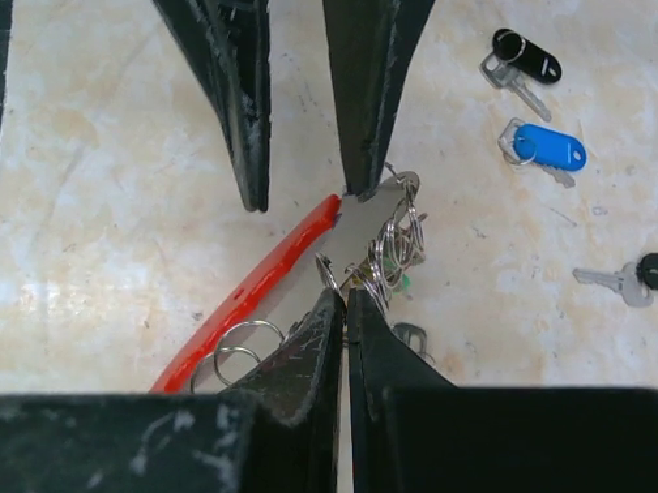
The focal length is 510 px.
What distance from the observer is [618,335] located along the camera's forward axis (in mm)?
279

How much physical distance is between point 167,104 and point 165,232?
0.06 m

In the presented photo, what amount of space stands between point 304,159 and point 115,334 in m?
0.12

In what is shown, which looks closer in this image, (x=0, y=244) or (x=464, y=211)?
(x=0, y=244)

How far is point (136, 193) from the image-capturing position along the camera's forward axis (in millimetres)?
241

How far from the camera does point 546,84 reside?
296mm

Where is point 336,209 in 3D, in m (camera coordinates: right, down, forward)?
(0.004, -0.018, 0.245)

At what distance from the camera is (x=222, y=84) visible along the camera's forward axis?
0.444ft

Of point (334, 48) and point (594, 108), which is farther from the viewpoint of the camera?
point (594, 108)

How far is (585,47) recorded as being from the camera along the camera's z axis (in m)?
0.31

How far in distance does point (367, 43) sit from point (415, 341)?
0.547ft

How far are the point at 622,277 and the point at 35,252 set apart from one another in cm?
30.1

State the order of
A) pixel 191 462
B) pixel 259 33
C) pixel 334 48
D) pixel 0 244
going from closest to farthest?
1. pixel 191 462
2. pixel 259 33
3. pixel 334 48
4. pixel 0 244

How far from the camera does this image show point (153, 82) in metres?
0.25

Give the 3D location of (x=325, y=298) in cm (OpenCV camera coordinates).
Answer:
(-0.1, 1.3, 13.4)

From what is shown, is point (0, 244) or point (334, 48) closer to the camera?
point (334, 48)

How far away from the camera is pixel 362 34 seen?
0.415ft

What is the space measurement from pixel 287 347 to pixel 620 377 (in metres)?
0.25

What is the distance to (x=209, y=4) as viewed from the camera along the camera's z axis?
104 mm

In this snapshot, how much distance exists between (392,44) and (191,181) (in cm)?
15.1

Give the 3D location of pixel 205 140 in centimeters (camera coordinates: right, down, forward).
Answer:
(-6.0, -5.2, 25.1)

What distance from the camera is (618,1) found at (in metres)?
0.32

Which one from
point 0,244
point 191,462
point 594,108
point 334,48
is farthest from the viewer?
point 594,108
